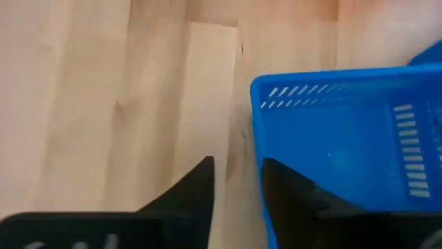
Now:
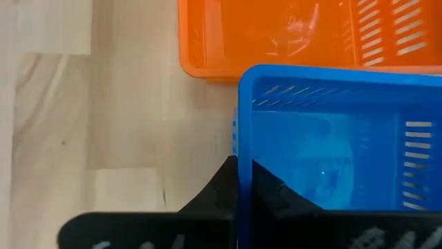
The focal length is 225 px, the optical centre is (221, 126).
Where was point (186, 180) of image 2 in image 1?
[259, 39]
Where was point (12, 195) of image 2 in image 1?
[128, 30]
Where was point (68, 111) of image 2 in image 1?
out of view
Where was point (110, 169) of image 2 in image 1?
[202, 21]
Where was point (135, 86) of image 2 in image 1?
out of view
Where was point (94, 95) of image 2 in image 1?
out of view
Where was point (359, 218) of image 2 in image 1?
on the gripper
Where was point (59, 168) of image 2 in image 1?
[163, 15]
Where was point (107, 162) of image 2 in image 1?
[200, 16]
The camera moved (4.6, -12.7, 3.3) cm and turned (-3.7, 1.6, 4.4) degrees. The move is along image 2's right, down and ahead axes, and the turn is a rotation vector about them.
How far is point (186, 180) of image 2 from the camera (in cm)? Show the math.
Same point in image 1: (259, 39)
Lens distortion: small
With the camera's turn undone = (259, 39) rotated by (3.7, -1.6, -4.4) degrees = (246, 20)
Disparity in y = 20 - 180 = -160 px
Pixels from centre = 20 - 126 = -106 px
Depth = (focal length · move down - pixels from centre · move ahead) / disparity = (225 · (-12.7) - (-106) · 3.3) / (-160) = (-2857.5 - (-349.8)) / (-160) = -2507.7 / (-160) = 15.7 cm
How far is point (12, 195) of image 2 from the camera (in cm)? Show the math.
Same point in image 1: (128, 30)
Lens distortion: small
With the camera's turn undone = (128, 30) rotated by (3.7, -1.6, -4.4) degrees = (110, 19)
Disparity in y = 19 - 195 = -176 px
Pixels from centre = 19 - 126 = -107 px
Depth = (focal length · move down - pixels from centre · move ahead) / disparity = (225 · (-12.7) - (-107) · 3.3) / (-176) = (-2857.5 - (-353.1)) / (-176) = -2504.4 / (-176) = 14.2 cm
